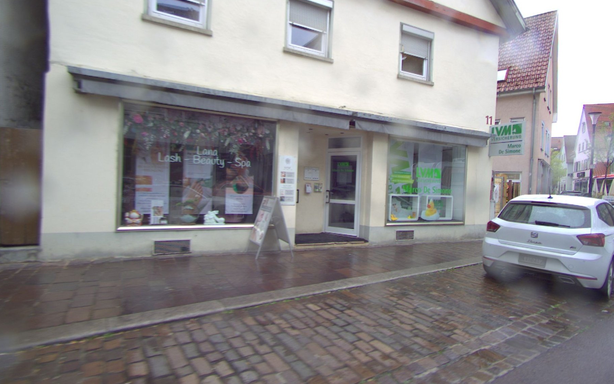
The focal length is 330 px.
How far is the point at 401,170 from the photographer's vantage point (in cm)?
846

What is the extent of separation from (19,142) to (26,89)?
158cm

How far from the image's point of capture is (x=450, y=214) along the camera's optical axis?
381 inches

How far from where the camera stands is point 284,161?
7024 millimetres

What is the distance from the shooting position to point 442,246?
29.9ft

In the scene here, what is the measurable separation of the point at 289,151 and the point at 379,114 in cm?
232

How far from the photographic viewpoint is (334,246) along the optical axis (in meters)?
7.57

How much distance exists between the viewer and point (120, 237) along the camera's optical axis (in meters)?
5.77

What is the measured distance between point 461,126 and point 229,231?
6847 millimetres

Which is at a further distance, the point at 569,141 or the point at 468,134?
the point at 569,141

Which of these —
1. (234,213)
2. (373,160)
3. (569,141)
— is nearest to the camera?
(234,213)

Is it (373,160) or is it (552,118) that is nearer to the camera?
(373,160)

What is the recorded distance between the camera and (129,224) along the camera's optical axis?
5.91 m

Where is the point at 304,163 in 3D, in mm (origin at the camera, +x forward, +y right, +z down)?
(8661, -49, -711)

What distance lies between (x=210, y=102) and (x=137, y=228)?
2514 mm

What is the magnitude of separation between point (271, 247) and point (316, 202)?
229 centimetres

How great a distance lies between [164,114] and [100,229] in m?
2.24

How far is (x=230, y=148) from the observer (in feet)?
22.7

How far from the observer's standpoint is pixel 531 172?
17.4 m

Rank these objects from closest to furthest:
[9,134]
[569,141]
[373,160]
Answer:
[9,134], [373,160], [569,141]

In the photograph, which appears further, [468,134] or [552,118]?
[552,118]

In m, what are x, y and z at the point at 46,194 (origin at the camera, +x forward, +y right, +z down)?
(5.34, -4.13, 0.03)

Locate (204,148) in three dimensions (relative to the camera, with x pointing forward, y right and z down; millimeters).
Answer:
(6917, -2119, -866)
